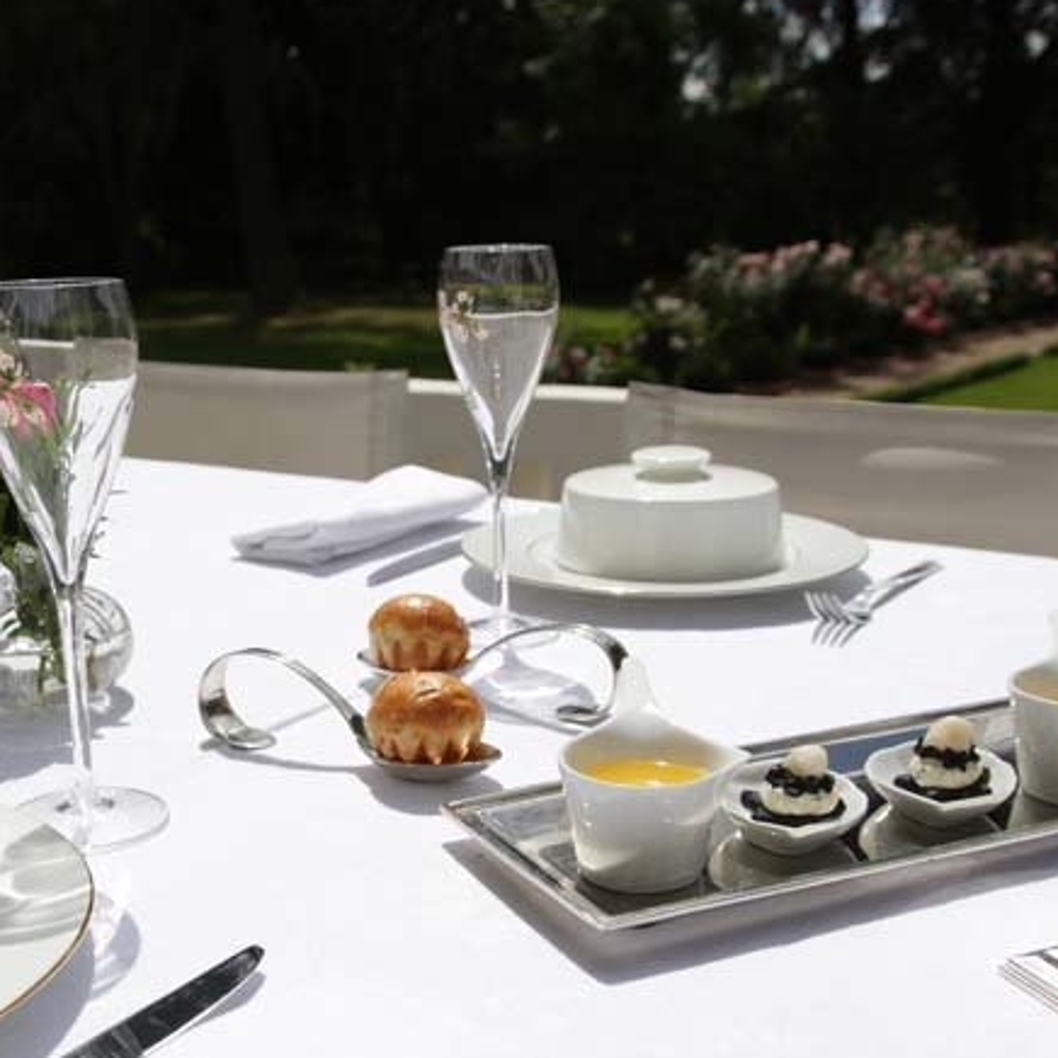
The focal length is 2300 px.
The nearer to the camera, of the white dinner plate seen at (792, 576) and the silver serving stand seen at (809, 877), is the silver serving stand.
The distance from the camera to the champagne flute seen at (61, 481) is 3 ft.
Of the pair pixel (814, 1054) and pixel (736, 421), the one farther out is pixel (736, 421).
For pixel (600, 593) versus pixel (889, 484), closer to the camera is pixel (600, 593).
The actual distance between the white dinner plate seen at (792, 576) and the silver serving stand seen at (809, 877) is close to 2 ft.
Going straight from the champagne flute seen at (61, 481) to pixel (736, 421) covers 4 ft.
